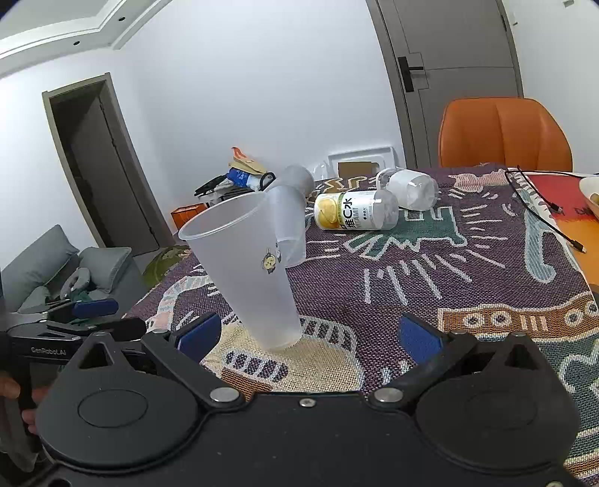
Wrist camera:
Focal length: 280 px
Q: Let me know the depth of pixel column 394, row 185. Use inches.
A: Roughly 17.6 inches
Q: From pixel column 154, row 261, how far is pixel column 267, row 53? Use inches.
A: Roughly 84.4 inches
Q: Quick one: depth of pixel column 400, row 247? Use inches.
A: Roughly 14.7 inches
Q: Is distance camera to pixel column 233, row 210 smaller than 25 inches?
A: Yes
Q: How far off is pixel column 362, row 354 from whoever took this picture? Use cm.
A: Roughly 24.5 centimeters
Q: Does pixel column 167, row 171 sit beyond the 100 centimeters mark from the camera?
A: Yes
